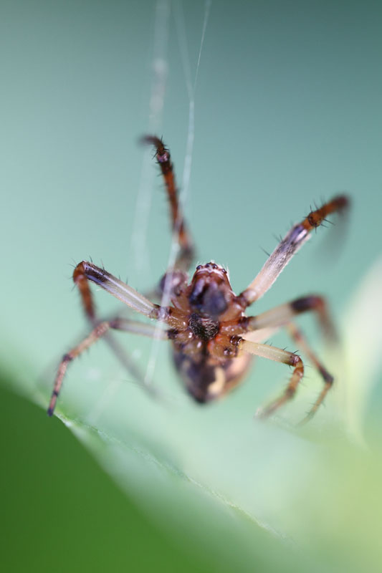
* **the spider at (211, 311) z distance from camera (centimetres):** 5
